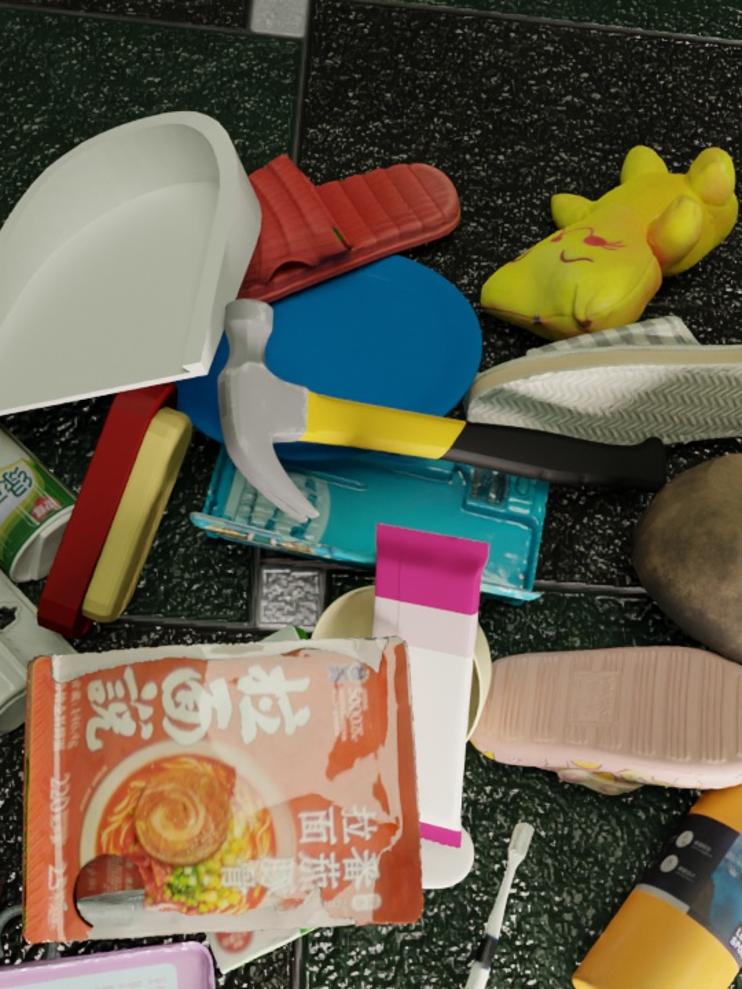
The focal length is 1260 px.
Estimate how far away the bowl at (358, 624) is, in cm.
80.4
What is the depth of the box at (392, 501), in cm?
83.5
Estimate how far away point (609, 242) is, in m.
0.888
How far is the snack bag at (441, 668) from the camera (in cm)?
75.3
